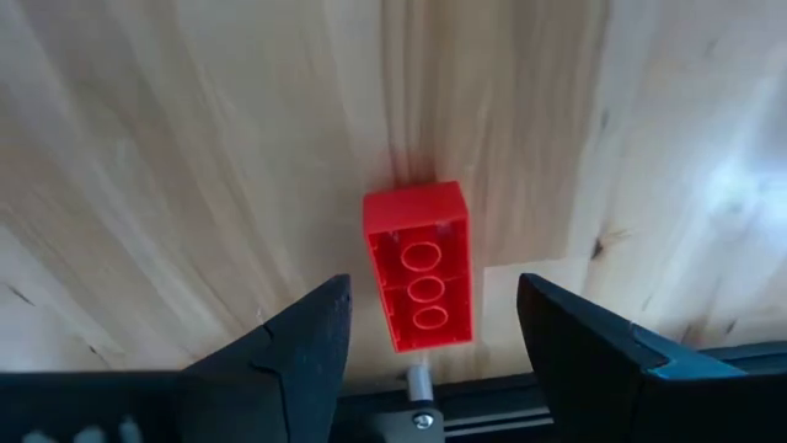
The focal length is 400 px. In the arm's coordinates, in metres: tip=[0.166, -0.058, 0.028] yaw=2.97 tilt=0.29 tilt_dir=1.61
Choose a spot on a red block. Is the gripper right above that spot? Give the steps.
Red block: at (418, 266)
Where the gripper would land: (431, 247)
Gap right in the image: about -0.004 m
Gap up in the image: about -0.007 m
Image right, in the arm's axes = (cos(yaw), sin(yaw)) = (cos(2.97), sin(2.97)) = (-0.985, 0.171)
Image up, in the arm's axes = (-sin(yaw), cos(yaw)) = (-0.171, -0.985)
Move = gap right * image right + gap up * image up = -0.004 * (-0.985, 0.171) + (-0.007) * (-0.171, -0.985) = (0.005, 0.006) m
Goal = tip + move = (0.166, -0.058) + (0.005, 0.006) = (0.171, -0.052) m
Length of the move = sqrt(0.005^2 + 0.006^2) = 0.008 m
Lined up (within 0.02 m)? 0.008 < 0.02, so yes
